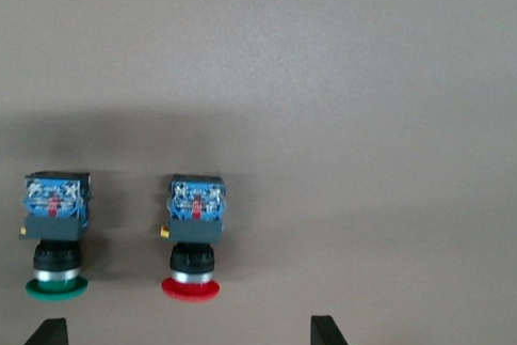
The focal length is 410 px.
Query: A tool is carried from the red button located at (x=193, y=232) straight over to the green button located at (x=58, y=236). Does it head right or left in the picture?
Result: Left
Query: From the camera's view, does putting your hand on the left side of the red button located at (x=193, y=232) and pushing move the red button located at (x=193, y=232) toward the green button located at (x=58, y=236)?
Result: No
